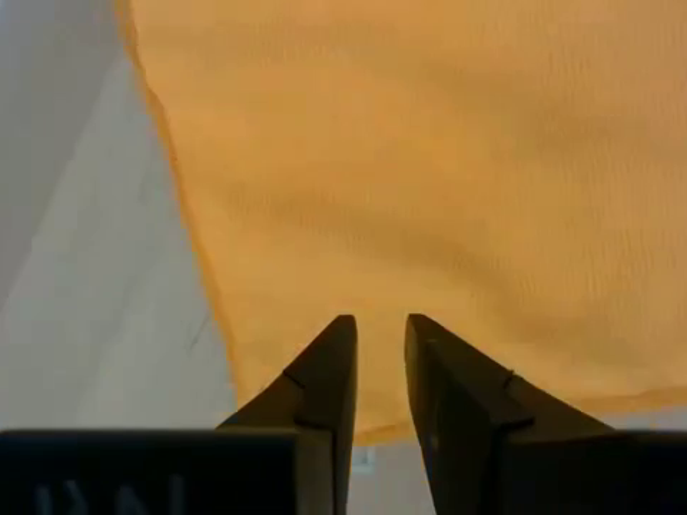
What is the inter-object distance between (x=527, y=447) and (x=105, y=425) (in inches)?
7.14

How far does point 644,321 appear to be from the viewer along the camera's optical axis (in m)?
0.156

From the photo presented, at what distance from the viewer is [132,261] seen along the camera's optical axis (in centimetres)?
17.1

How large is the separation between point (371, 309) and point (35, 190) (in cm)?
13.4

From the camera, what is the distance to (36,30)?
163 mm

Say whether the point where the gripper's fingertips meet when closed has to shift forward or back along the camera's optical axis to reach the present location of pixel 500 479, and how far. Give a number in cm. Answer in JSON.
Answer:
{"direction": "back", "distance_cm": 5.3}

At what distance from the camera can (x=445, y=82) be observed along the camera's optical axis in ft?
0.498

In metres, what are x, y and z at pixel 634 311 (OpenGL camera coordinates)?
(0.097, -0.018, -0.156)

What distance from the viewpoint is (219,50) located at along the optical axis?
15.8 cm

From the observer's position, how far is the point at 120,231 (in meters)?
0.170

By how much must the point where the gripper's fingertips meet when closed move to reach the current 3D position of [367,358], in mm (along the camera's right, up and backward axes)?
(1, -16, -56)

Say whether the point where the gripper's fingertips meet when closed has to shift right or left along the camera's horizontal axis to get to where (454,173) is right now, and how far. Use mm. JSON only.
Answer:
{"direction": "right", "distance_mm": 29}

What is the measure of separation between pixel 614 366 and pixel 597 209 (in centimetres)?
5.4

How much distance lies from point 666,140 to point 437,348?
119 millimetres

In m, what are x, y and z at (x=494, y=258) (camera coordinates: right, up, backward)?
(0.051, 0.000, -0.158)

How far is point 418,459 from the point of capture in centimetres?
17.0

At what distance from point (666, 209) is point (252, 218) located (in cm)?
13.7

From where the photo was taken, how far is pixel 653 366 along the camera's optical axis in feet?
0.518

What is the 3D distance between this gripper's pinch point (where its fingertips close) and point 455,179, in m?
0.072

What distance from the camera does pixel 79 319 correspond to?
17.7 cm

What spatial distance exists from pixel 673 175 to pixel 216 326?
16.3cm

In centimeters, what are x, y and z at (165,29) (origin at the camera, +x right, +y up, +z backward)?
(-6.2, 7.9, -15.9)
